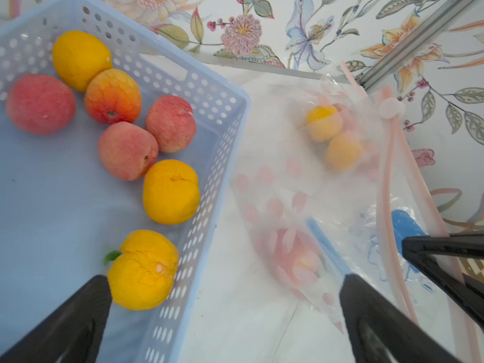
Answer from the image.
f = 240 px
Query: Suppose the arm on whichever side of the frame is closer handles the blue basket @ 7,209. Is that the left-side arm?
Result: yes
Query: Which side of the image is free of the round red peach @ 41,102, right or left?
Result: right
